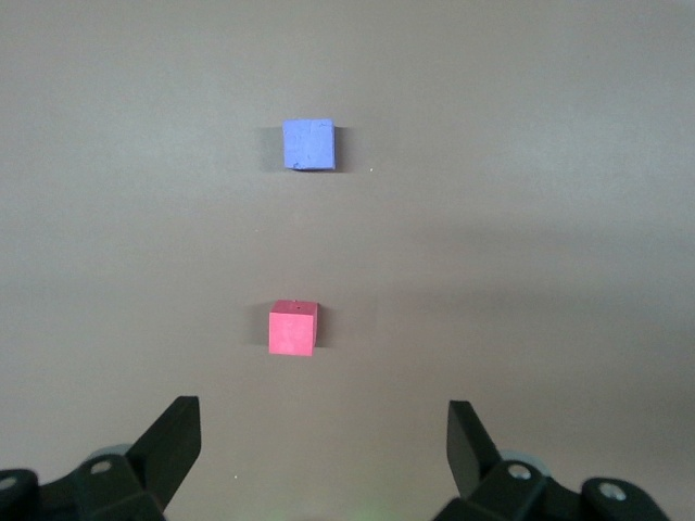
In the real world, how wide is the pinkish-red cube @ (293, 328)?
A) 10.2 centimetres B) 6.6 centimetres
B) 6.6 centimetres

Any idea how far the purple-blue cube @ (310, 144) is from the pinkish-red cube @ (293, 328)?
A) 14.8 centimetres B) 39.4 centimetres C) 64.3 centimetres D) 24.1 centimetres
D) 24.1 centimetres

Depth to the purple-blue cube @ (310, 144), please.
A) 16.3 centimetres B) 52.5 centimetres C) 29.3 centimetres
B) 52.5 centimetres

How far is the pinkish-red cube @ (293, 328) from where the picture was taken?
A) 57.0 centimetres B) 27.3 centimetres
A) 57.0 centimetres

